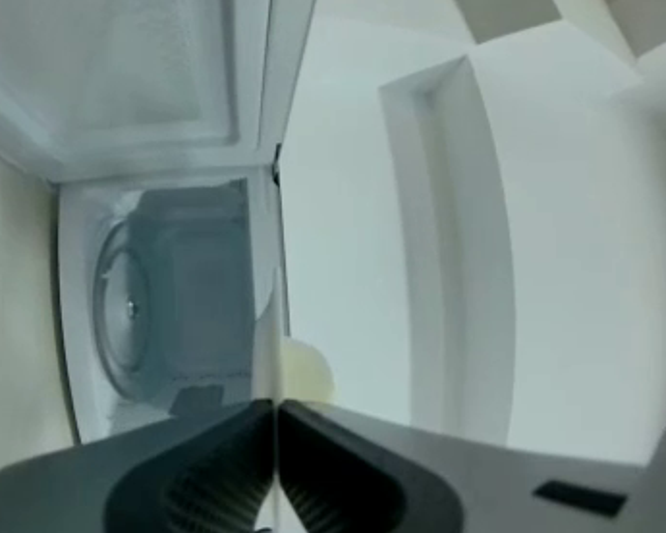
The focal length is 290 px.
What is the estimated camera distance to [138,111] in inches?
6.49

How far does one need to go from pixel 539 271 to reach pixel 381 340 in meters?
0.361

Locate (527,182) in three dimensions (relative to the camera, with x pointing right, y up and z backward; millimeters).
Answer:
(413, 169, -559)

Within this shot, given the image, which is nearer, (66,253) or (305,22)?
(305,22)

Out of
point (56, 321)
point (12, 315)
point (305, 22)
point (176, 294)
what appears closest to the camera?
point (305, 22)

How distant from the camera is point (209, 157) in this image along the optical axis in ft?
0.755

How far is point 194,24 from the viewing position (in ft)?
0.364

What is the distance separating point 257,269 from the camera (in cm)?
26.9

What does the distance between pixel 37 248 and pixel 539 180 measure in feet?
2.787

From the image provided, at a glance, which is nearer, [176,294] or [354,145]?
[176,294]

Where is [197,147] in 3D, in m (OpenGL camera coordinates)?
(-0.110, 0.100, -0.213)

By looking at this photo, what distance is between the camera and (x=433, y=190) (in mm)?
670

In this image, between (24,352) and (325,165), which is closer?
(24,352)

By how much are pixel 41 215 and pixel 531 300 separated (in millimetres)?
787

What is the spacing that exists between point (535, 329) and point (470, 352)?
0.157 metres

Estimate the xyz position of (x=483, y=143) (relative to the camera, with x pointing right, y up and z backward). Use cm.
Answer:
(32.1, 25.0, -56.5)

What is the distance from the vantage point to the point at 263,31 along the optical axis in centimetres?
11.8

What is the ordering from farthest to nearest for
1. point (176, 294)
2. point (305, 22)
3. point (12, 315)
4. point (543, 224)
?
point (543, 224) → point (176, 294) → point (12, 315) → point (305, 22)

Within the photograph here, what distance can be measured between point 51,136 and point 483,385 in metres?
0.813

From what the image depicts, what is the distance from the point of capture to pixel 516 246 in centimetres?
54.0

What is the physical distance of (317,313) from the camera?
1.911 feet

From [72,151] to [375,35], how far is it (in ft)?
1.783

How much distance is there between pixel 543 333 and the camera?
56.3cm
